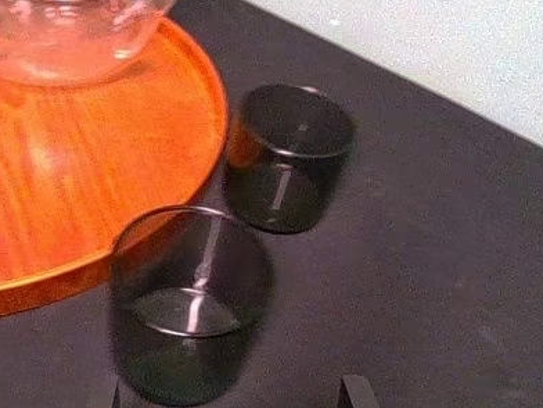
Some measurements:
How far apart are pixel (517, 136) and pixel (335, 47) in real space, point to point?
about 16.2 centimetres

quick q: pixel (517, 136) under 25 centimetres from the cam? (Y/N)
N

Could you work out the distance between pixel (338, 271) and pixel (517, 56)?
about 23.9 centimetres

